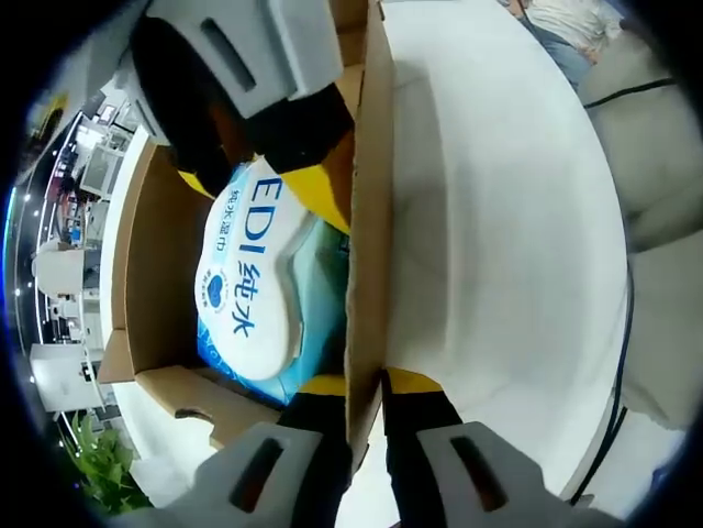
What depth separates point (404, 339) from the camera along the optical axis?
0.437 ft

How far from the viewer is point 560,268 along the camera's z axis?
11.0 centimetres

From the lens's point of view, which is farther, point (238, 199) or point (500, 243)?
point (500, 243)

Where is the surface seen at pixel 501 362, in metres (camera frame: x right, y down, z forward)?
(0.084, 0.058, 0.116)

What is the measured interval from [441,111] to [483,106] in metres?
0.04

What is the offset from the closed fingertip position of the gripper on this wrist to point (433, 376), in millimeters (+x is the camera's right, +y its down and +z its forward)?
(44, 16, 2)

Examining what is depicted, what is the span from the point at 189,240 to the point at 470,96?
0.795 ft

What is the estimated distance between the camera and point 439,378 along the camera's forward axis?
125 millimetres

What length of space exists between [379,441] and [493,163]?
207mm

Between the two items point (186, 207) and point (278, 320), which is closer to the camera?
point (278, 320)

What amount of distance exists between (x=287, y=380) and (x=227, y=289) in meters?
0.05

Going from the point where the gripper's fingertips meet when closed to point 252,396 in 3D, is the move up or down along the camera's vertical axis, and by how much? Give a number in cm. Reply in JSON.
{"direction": "down", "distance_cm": 2.3}

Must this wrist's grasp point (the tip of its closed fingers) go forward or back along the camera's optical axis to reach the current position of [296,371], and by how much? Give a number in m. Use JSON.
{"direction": "back", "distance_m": 0.032}

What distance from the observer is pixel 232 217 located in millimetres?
102

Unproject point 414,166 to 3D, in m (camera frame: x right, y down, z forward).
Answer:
(0.033, -0.067, 0.140)

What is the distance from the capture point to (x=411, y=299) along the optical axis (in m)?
0.13

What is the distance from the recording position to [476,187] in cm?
12.9

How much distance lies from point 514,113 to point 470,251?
0.12 m

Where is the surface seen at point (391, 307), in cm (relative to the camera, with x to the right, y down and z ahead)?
(1.6, 2.4, 13.7)

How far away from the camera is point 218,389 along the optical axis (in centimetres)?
10.4

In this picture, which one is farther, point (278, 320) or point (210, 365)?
point (210, 365)

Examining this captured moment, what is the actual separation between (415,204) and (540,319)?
0.11m

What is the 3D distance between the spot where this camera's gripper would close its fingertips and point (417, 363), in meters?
0.04

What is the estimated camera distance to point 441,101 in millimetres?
139

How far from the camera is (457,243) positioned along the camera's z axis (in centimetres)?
13.0
